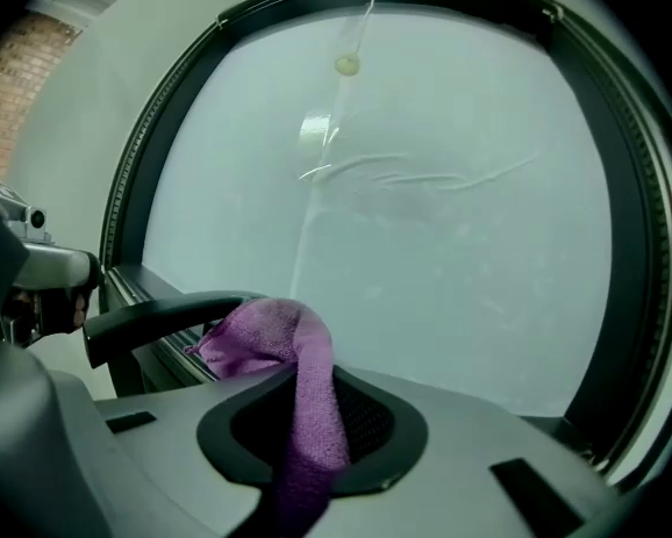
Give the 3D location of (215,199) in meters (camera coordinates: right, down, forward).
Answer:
(-0.166, -0.100, 0.206)

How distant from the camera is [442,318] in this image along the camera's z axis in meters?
0.14

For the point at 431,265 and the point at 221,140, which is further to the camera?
the point at 221,140

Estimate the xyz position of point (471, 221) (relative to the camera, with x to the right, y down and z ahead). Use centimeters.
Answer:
(12.2, -4.4, 13.7)

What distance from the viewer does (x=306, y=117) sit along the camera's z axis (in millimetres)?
174

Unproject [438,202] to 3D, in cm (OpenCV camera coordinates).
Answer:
(9.3, -6.0, 14.4)

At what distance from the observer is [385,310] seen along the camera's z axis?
154mm

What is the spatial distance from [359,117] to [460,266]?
7.20 inches

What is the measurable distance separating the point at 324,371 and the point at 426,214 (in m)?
0.15

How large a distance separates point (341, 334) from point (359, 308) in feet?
0.10

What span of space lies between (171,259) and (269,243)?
217 mm

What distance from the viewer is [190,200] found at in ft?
0.73

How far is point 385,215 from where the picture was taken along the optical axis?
0.15 m

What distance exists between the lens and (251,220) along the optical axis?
0.19 metres

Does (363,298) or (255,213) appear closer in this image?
(363,298)

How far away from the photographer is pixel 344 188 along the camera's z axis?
0.16m

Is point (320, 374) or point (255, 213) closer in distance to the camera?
point (320, 374)

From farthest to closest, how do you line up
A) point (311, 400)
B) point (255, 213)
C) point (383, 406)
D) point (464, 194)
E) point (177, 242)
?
point (177, 242)
point (255, 213)
point (464, 194)
point (311, 400)
point (383, 406)

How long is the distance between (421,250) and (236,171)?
240 millimetres

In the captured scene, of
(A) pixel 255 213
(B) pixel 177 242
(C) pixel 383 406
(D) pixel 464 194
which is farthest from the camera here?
(B) pixel 177 242

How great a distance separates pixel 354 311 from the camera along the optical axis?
0.16 meters

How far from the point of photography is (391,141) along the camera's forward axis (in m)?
0.15

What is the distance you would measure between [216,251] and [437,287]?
257mm
